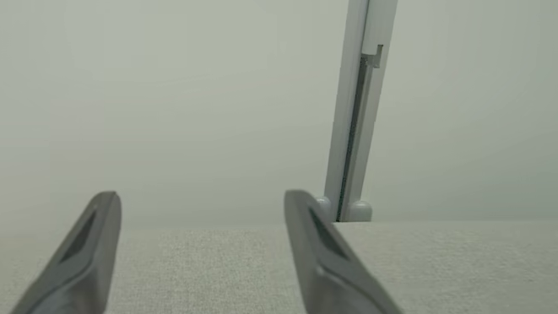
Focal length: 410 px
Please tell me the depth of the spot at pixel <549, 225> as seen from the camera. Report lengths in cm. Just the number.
47.2

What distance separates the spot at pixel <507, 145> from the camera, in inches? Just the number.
29.8

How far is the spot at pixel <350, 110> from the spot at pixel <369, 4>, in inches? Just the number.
6.5

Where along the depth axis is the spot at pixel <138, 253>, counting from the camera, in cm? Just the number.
35.6

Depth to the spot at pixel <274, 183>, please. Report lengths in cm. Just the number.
73.8

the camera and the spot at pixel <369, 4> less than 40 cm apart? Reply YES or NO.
NO.

